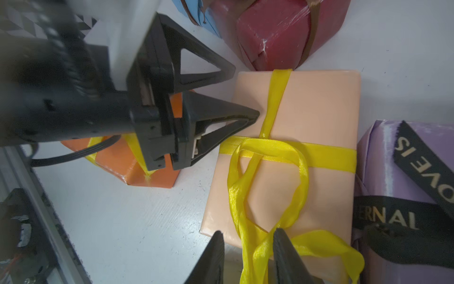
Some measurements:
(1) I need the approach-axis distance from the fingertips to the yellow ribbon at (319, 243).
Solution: About 0.014m along the axis.
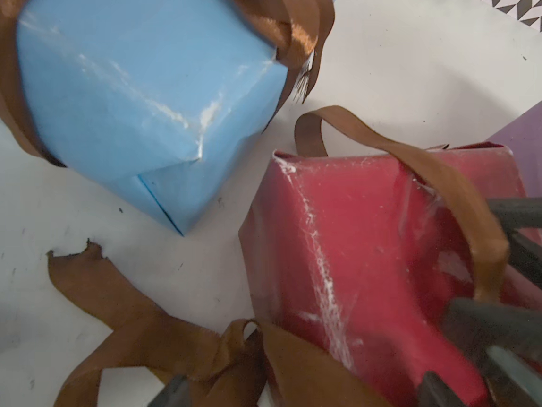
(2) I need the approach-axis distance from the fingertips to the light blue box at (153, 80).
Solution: About 0.039m along the axis.
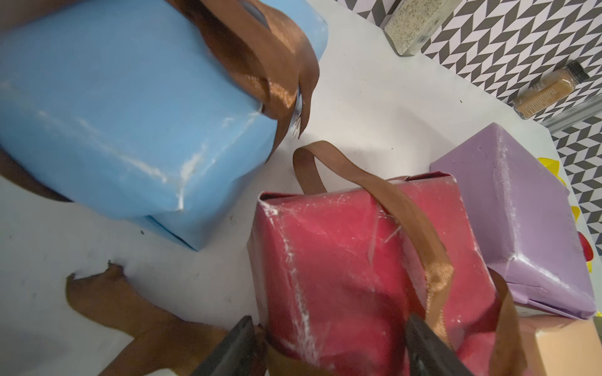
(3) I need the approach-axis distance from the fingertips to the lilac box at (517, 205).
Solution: About 0.093m along the axis.
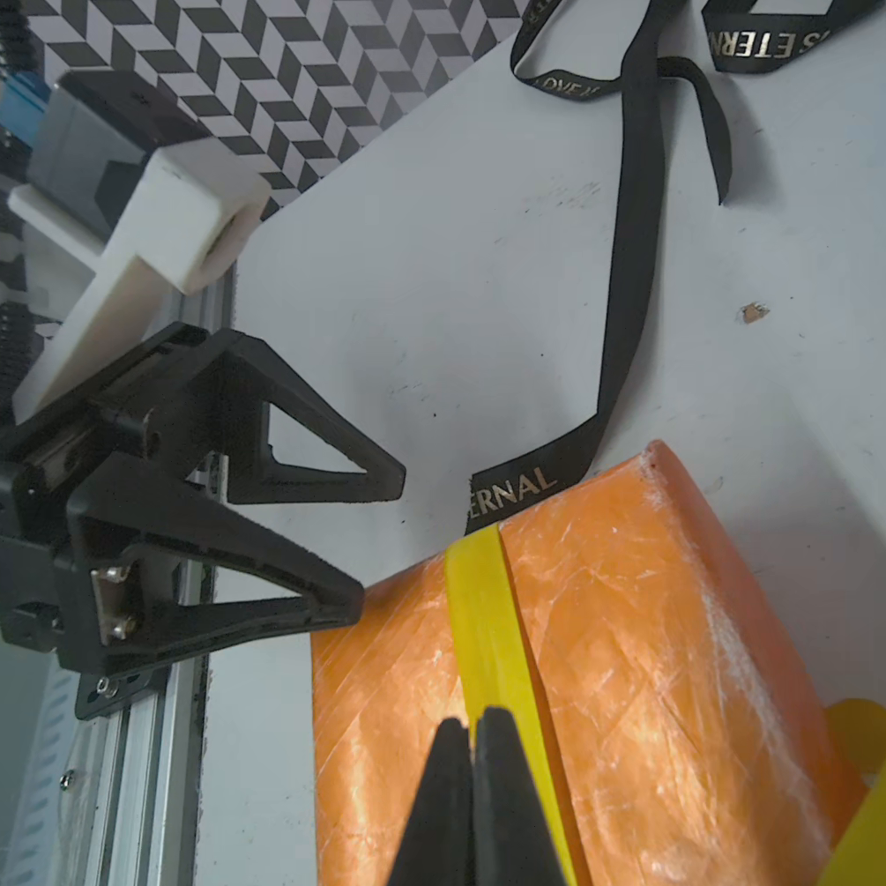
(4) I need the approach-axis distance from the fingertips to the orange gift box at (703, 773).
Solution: About 0.019m along the axis.
